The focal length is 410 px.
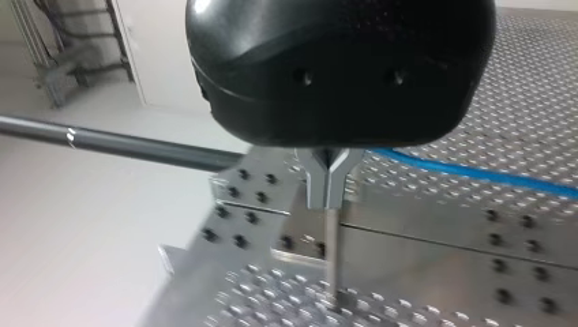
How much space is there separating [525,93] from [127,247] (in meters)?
1.19

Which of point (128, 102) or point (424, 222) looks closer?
point (424, 222)

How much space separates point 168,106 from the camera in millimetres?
1910

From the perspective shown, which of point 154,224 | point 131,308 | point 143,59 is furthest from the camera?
point 143,59

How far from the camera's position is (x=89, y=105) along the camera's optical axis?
6.564 ft

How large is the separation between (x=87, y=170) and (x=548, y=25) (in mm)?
1572

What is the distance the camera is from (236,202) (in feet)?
1.33

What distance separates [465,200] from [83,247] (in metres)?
1.27

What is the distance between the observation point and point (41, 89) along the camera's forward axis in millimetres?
1976

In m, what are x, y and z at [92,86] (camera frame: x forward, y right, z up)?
(2.149, -1.042, 0.465)

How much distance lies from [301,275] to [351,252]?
0.158 feet

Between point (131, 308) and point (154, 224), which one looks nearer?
point (131, 308)

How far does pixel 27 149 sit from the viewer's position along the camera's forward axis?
5.800ft

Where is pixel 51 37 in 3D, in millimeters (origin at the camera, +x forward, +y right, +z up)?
(1966, -1148, 658)

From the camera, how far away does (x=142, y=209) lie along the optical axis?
1461 mm

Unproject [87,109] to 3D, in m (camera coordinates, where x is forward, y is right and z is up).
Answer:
(1.971, -0.974, 0.316)

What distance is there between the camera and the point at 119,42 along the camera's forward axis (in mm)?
2033

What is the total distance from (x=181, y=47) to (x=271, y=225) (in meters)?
1.50

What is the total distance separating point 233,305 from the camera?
1.029ft

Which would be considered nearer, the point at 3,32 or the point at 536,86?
the point at 536,86

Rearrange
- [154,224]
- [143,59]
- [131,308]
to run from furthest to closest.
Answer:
[143,59], [154,224], [131,308]

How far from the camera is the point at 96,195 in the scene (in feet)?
5.00

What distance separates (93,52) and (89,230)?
3.656ft
